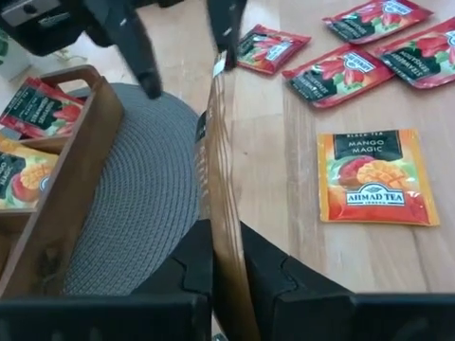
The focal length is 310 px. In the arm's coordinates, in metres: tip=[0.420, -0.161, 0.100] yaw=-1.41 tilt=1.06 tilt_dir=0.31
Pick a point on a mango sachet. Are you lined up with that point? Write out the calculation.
Mango sachet: at (378, 177)
Where the gripper would land if lowered straight down: (248, 308)
Offset right in the image: about 0.097 m
Offset up in the image: about 0.071 m
Image right, in the arm's axes = (cos(yaw), sin(yaw)) = (cos(-1.41), sin(-1.41)) = (0.160, -0.987)
Image up, in the arm's axes = (-sin(yaw), cos(yaw)) = (0.987, 0.160)
Move = offset right * image right + offset up * image up = 0.097 * (0.160, -0.987) + 0.071 * (0.987, 0.160) = (0.086, -0.084) m
Target = tip + move = (0.420, -0.161) + (0.086, -0.084) = (0.506, -0.245) m
Length of the move = sqrt(0.086^2 + (-0.084)^2) = 0.120 m
Lined up (within 0.02 m)? 0.120 >= 0.02, so no
